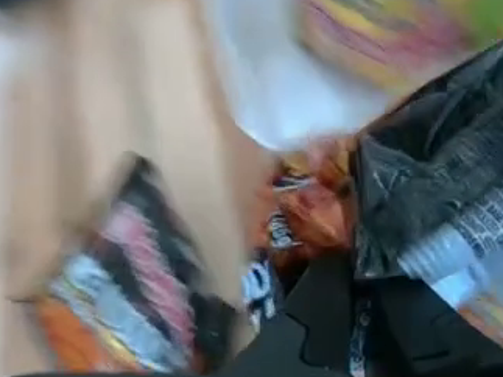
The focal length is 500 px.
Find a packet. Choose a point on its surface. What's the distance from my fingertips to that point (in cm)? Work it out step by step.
Where the fingertips would meet: pixel (340, 269), depth ≈ 10.9 cm
Packet: pixel (131, 320), depth ≈ 26.6 cm
Ahead = object depth − fingertip depth = 26.6 − 10.9 = 15.7 cm
Right of the fingertips ≈ -9.6 cm
Down from the fingertips ≈ 5.4 cm
Distance = √(ahead² + right² + down²) = √(15.7² + (-9.6)² + 5.4²) = 19.2 cm
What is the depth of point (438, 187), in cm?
10.6
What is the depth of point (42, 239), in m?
0.362
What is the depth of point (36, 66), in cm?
45.4
